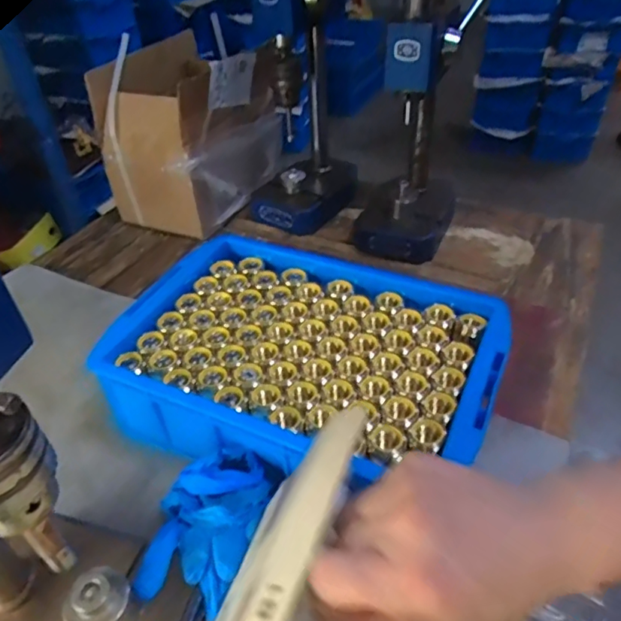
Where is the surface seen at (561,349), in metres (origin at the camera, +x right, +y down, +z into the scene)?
(0.299, 0.047, 0.642)

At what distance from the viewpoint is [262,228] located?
2.862 feet

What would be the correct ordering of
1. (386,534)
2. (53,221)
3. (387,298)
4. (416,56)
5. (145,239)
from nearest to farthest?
(386,534) → (387,298) → (416,56) → (145,239) → (53,221)

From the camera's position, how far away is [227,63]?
0.780 m

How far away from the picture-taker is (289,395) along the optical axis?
47.6 cm

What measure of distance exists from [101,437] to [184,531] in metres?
0.180

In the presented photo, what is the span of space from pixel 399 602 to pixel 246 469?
0.266 m

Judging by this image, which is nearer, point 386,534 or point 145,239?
point 386,534

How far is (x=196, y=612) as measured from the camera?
394 millimetres

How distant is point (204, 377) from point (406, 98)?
1.450ft

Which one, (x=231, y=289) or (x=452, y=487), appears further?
(x=231, y=289)

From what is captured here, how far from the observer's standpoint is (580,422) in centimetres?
124.0

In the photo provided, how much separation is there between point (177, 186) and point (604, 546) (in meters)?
0.715

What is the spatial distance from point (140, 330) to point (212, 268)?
0.117 metres

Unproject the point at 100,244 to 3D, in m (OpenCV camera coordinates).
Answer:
(-0.326, -0.102, 0.839)

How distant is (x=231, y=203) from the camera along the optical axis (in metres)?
0.886

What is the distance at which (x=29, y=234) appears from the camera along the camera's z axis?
1.536 meters

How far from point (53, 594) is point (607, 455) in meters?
1.184

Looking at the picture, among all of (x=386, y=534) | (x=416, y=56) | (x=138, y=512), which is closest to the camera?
(x=386, y=534)

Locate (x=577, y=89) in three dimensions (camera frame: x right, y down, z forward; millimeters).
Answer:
(937, -778, 1900)

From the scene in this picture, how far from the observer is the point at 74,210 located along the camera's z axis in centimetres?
151.3

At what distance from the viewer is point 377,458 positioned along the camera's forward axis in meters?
0.428

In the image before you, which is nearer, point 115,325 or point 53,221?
point 115,325
